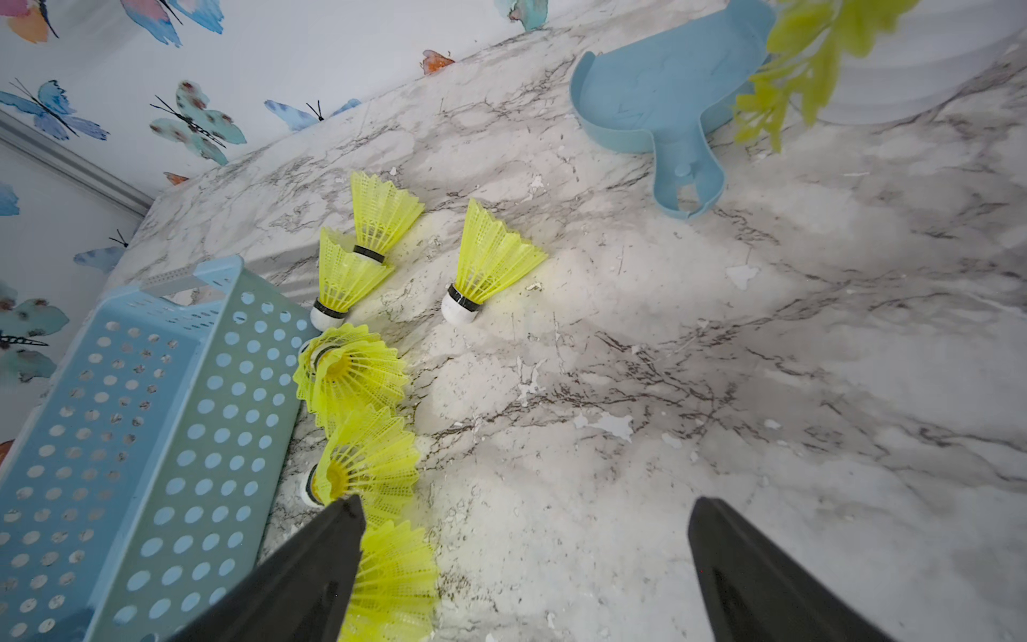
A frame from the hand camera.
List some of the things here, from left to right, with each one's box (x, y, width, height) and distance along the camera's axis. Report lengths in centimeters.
blue plastic basket: [0, 257, 316, 385]; 32.8 cm
yellow shuttlecock: [293, 324, 116, 102]; 24.7 cm
yellow shuttlecock: [310, 227, 84, 104]; 30.0 cm
yellow shuttlecock: [311, 407, 109, 119]; 22.1 cm
yellow shuttlecock: [339, 521, 100, 121]; 19.5 cm
yellow shuttlecock: [350, 172, 74, 90]; 30.7 cm
yellow shuttlecock: [442, 198, 105, 127]; 22.8 cm
blue dustpan: [571, 0, 204, 219]; 27.5 cm
green plant: [735, 0, 184, 151]; 13.2 cm

